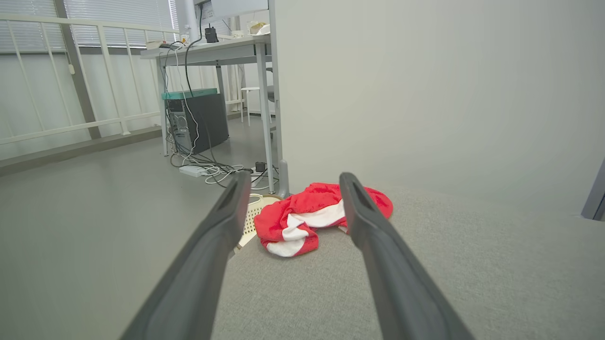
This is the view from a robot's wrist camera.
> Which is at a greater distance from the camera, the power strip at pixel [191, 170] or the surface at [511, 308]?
The power strip at pixel [191, 170]
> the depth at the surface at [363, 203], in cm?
8.6 cm
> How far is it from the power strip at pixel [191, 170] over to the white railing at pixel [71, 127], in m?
1.497 m
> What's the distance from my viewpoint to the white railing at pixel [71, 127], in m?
2.031 m
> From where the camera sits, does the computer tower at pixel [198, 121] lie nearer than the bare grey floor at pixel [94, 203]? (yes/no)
No
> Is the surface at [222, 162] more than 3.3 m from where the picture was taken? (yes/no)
No
